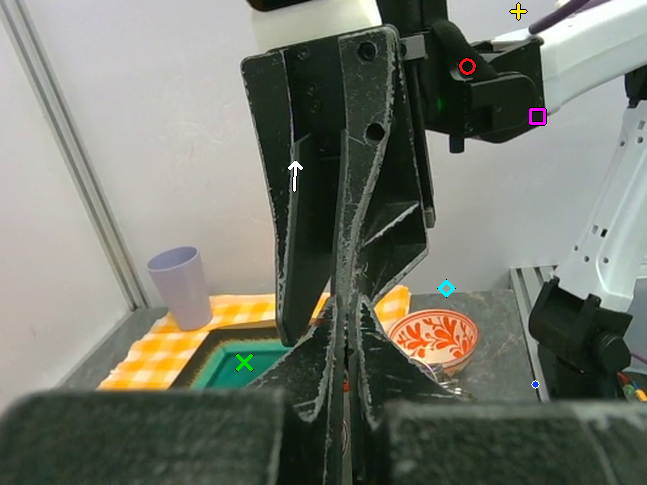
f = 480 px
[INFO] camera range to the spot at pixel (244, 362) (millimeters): 700
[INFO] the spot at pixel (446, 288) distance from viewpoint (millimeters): 835
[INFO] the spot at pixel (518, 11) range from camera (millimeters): 639
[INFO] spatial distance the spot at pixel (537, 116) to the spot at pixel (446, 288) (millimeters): 563
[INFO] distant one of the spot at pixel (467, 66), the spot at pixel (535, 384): spot at pixel (535, 384)
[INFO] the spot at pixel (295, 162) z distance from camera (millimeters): 195
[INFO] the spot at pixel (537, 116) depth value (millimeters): 302
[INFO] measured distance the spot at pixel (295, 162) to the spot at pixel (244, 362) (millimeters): 556
